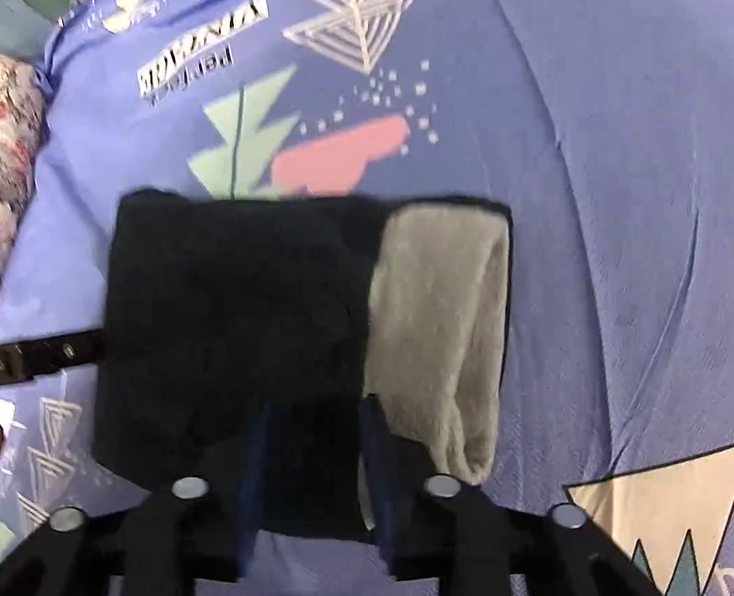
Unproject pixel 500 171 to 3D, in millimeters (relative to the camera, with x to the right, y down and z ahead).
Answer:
(67, -62, 196)

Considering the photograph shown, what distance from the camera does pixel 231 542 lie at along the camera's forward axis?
6.4cm

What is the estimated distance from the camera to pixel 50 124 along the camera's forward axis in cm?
45.2

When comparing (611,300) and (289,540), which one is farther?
(289,540)

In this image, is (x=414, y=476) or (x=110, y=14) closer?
(x=414, y=476)

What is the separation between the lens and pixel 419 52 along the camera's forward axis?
0.768 ft

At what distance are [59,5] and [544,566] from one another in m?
0.796

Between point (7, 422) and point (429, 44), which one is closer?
point (429, 44)

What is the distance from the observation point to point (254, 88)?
28.6 cm

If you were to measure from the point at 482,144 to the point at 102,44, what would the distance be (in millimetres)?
524

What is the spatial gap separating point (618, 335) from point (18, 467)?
1.715ft

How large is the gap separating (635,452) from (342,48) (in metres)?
0.293

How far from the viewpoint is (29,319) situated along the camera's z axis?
0.373 m

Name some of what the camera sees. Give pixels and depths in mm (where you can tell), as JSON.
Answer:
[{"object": "folded black fleece-lined pants", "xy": [242, 321]}, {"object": "purple patterned bedsheet", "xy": [631, 197], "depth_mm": 166}]

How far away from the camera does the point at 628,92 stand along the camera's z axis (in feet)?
0.575

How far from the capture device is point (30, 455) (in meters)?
0.304

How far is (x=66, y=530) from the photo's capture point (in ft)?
0.178

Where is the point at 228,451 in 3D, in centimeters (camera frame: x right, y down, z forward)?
(-3.1, 3.6, 8.9)
